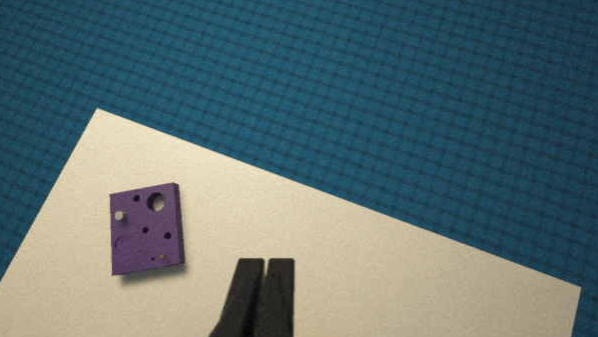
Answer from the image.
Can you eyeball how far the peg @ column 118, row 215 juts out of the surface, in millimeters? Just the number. 12
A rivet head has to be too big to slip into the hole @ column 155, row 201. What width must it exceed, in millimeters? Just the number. 30
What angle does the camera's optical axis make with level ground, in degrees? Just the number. 74
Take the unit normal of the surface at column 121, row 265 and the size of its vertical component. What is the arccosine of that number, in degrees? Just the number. 0
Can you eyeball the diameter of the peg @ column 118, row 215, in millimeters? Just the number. 13
